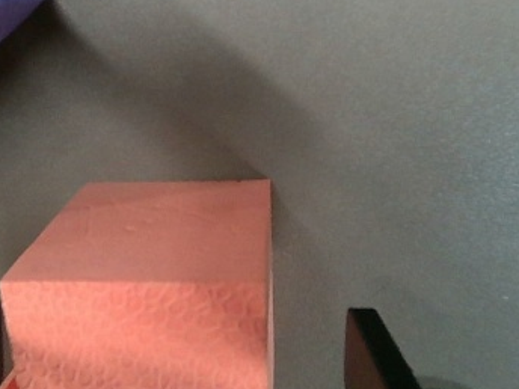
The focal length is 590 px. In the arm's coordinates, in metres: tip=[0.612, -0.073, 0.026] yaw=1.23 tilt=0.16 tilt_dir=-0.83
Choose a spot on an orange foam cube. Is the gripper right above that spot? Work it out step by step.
Orange foam cube: at (148, 336)
Spot straight below the gripper: (174, 337)
Error right in the image ≈ -0.001 m
Error up in the image ≈ 0.021 m
Image right, in the arm's axes = (cos(yaw), sin(yaw)) = (cos(1.23), sin(1.23)) = (0.334, 0.942)
Image up, in the arm's axes = (-sin(yaw), cos(yaw)) = (-0.942, 0.334)
Move = error right * image right + error up * image up = -0.001 * (0.334, 0.942) + 0.021 * (-0.942, 0.334) = (-0.020, 0.006) m
Target = tip + move = (0.612, -0.073) + (-0.020, 0.006) = (0.592, -0.067) m
Length of the move = sqrt((-0.020)^2 + 0.006^2) = 0.021 m
Lined up (within 0.02 m)? 0.021 >= 0.02, so no
